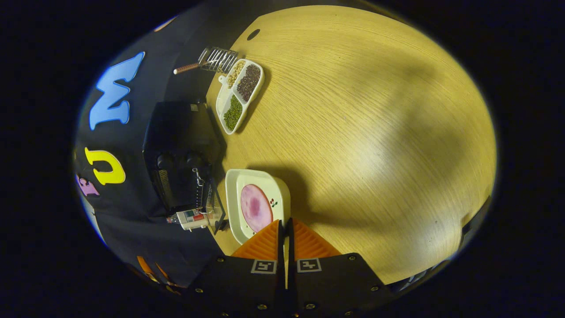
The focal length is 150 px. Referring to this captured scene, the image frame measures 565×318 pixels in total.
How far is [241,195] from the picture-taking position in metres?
0.22

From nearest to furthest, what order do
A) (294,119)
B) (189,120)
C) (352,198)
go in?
(352,198)
(294,119)
(189,120)

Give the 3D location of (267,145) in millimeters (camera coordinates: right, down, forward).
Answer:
(-23, -25, 193)

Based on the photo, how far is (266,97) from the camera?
7.26 inches

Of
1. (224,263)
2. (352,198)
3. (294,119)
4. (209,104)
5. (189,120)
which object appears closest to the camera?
(224,263)

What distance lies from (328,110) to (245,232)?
9.92 inches

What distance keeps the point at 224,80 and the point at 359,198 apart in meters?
0.36

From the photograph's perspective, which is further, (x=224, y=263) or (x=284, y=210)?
(x=284, y=210)

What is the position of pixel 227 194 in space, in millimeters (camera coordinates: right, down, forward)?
(-98, 64, 227)

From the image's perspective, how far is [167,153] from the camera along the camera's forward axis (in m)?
0.20

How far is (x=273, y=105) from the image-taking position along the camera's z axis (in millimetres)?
177

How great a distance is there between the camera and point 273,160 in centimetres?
18.7

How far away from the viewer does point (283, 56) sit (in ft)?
0.49

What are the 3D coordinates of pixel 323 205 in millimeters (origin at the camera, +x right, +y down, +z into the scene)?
(42, 52, 139)

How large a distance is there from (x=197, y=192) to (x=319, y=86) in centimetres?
40.3

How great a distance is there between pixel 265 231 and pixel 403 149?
0.14 m

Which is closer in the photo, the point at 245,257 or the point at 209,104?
the point at 245,257

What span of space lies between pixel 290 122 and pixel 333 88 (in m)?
0.07

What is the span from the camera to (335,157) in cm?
12.6

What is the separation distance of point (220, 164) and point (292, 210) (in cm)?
24.7

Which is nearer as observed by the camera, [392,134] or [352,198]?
[392,134]

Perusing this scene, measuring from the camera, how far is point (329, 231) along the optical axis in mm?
134

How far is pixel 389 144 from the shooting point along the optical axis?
0.287ft
